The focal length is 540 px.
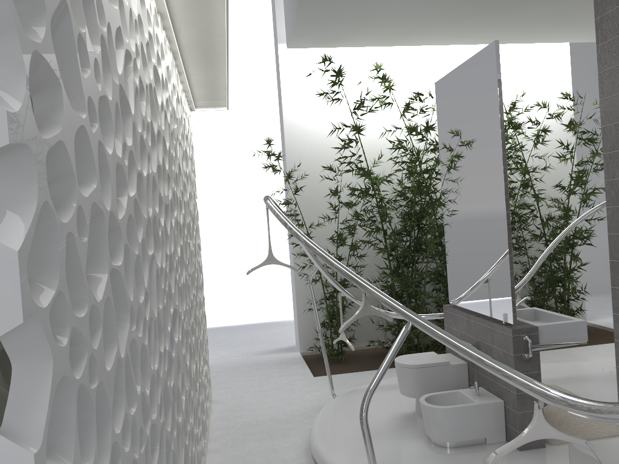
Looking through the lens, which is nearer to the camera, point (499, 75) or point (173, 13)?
point (173, 13)

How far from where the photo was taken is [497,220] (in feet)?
12.6

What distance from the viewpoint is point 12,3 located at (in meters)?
0.84

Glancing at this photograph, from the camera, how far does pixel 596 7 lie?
2646mm

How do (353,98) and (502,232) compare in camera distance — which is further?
(353,98)

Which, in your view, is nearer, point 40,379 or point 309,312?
point 40,379

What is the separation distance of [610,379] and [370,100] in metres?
4.69

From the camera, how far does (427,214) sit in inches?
295

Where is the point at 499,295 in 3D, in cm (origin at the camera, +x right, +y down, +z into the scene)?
(138, 46, 390)

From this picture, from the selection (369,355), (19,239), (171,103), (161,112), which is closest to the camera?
(19,239)

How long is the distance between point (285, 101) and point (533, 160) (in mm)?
3864

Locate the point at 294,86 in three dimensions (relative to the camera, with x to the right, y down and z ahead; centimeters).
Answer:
(-22, -206, 759)

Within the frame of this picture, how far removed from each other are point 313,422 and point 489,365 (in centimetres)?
268

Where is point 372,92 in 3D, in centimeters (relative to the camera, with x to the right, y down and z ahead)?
(91, -202, 776)

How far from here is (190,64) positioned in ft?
14.1

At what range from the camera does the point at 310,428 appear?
15.7ft

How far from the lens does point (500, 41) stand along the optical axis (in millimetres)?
6941

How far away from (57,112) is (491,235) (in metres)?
3.45

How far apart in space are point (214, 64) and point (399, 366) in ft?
9.54

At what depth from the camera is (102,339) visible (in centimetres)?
124

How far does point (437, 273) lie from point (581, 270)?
277cm

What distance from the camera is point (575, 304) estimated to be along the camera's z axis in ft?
27.1

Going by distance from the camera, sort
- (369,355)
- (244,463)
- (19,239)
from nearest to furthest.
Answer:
1. (19,239)
2. (244,463)
3. (369,355)
